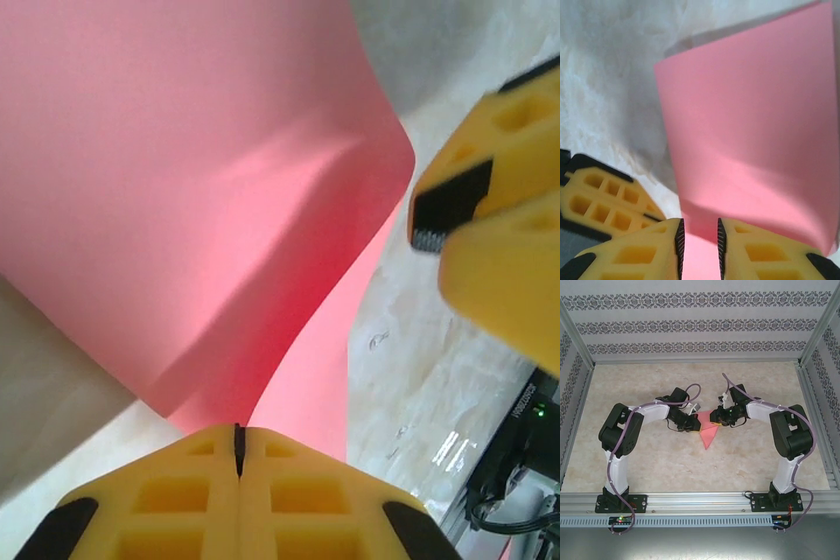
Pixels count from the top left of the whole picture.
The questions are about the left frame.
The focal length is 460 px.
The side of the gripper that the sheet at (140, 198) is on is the left.
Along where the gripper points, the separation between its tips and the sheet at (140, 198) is 1.9 cm.
